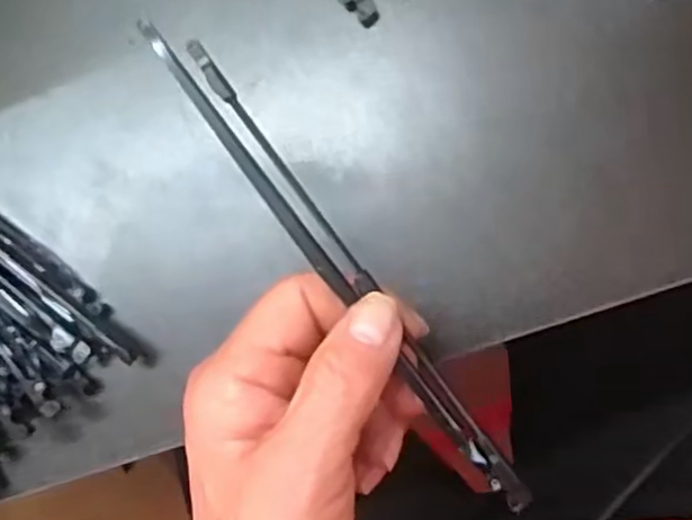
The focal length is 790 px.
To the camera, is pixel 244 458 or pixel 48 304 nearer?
pixel 244 458

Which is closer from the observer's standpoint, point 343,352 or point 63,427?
point 343,352

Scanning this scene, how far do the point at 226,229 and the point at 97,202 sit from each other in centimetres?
6.0

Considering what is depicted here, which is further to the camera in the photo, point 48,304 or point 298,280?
point 48,304

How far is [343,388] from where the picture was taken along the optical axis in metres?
0.224

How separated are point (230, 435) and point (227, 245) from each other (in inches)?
4.15

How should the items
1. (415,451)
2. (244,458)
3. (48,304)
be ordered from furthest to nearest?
(415,451) → (48,304) → (244,458)

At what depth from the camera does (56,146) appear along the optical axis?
33.9cm

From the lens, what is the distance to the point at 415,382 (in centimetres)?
25.2

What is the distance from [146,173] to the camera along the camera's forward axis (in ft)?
1.078

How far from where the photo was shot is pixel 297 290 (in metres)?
0.248

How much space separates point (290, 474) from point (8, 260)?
0.579 ft

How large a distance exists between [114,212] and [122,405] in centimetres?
8.0

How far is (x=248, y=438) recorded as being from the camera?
0.231m

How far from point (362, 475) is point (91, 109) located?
192mm

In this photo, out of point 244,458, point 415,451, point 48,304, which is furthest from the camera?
point 415,451

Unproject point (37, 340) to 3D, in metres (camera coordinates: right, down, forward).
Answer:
(-0.124, 0.032, 0.318)

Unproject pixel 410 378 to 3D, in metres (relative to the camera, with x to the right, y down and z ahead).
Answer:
(0.020, 0.038, 0.253)

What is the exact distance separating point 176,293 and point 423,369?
0.404 feet

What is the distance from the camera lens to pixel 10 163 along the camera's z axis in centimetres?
34.3

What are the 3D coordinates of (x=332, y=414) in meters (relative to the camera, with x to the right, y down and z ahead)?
(-0.004, 0.043, 0.221)

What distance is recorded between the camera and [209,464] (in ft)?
0.769

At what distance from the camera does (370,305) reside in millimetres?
238
